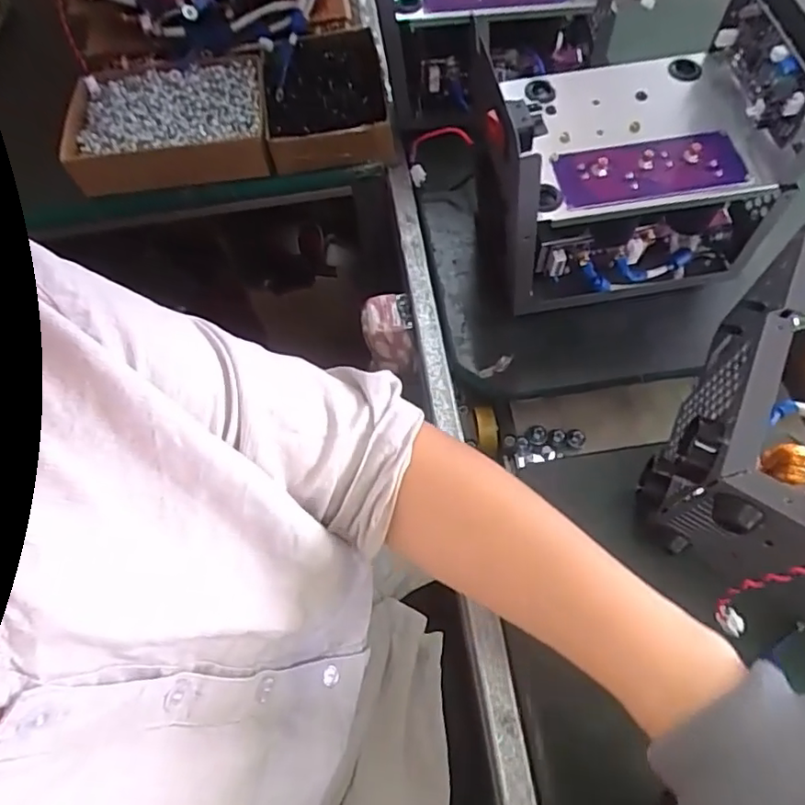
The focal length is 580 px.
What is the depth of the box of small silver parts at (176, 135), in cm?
65.2
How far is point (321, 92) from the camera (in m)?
0.632
